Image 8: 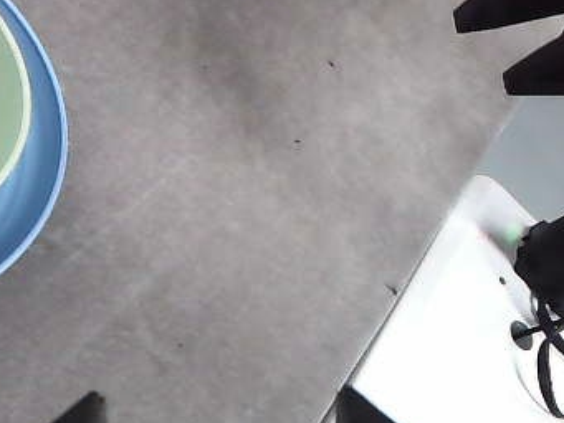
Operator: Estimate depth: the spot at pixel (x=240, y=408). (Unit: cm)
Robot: Around 35.8cm.
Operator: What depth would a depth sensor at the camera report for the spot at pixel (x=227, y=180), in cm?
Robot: Its depth is about 41.4cm.
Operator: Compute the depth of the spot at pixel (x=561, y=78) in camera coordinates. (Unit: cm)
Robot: Its depth is about 25.7cm.
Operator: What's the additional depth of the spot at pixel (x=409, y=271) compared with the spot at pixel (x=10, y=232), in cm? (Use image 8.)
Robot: Depth difference is 19.3cm.
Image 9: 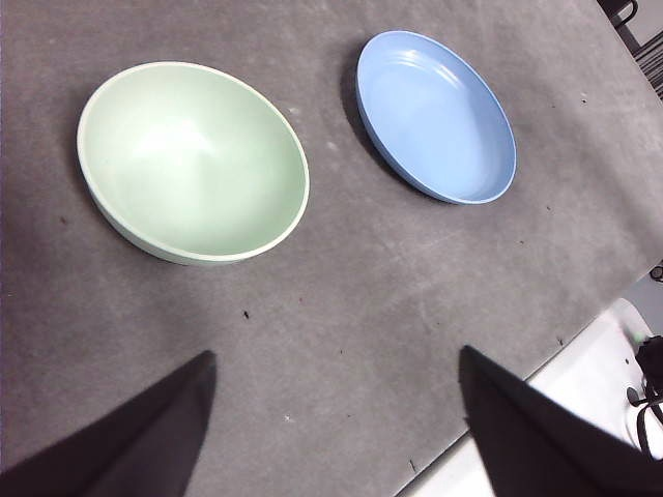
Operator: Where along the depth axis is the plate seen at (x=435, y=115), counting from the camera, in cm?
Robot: The depth is 50.0cm.
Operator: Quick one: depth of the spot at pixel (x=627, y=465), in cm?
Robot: Roughly 7.1cm.
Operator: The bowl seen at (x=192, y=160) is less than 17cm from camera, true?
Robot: No
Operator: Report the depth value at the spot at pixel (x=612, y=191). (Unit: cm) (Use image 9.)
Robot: 64.0cm from the camera.
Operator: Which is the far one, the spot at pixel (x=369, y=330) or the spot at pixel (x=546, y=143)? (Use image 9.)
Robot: The spot at pixel (x=546, y=143), I'd say.
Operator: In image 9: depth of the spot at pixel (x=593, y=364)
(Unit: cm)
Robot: 47.5cm from the camera.
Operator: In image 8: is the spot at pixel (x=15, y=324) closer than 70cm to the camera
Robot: Yes
